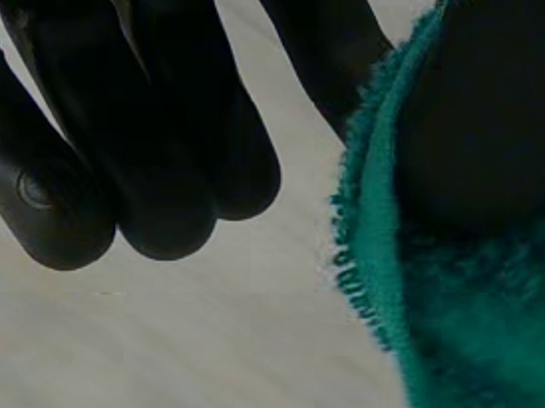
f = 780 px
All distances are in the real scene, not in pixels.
The point at (197, 257) and the point at (22, 259) are 12.1 centimetres apart.
The point at (197, 257) lies at roughly 54.6 centimetres from the camera.
The point at (277, 357) appears at a camera distance of 54.4 centimetres.
The estimated depth of the point at (122, 251) from the camera is 54.1 centimetres.
Measured point to point, the point at (267, 100) and the point at (323, 198) are 8.0 centimetres apart.
The point at (22, 259) sits 53.3 centimetres from the camera.
In this image, the depth of the point at (323, 198) is roughly 56.2 centimetres.
